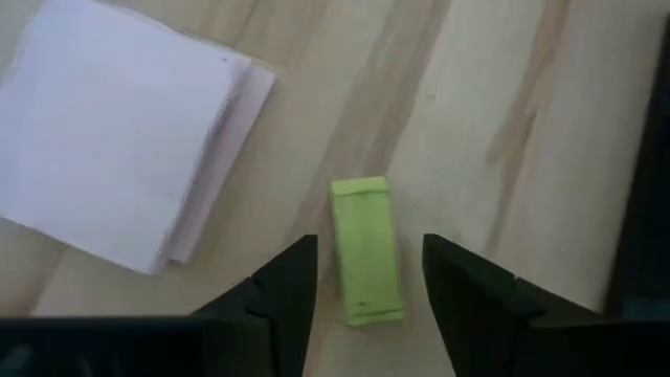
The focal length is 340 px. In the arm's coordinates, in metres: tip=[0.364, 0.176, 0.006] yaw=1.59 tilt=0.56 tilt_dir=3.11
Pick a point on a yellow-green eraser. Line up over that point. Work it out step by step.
Yellow-green eraser: at (365, 249)
Going straight down, the gripper lands at: (365, 248)
Offset right in the picture ~ 0.000 m
Offset up in the picture ~ 0.000 m
Picture right, in the arm's axes = (cos(yaw), sin(yaw)) = (cos(1.59), sin(1.59)) = (-0.019, 1.000)
Picture up, in the arm's axes = (-sin(yaw), cos(yaw)) = (-1.000, -0.019)
Move = offset right * picture right + offset up * picture up = 0.000 * (-0.019, 1.000) + 0.000 * (-1.000, -0.019) = (0.000, 0.000) m
New position = tip + move = (0.364, 0.176) + (0.000, 0.000) = (0.364, 0.176) m
Distance to move = sqrt(0.000**2 + 0.000**2) = 0.000 m
Already lined up (within 0.02 m)? 0.000 < 0.02, so yes
